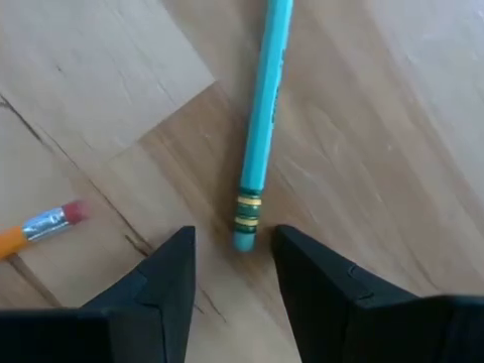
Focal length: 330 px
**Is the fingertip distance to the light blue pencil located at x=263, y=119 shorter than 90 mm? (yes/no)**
yes

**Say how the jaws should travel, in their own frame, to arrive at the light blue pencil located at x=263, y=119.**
right by 8 mm, up by 39 mm, forward by 6 mm

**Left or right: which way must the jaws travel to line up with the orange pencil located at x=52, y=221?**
left

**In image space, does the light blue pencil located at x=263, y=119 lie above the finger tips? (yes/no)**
yes

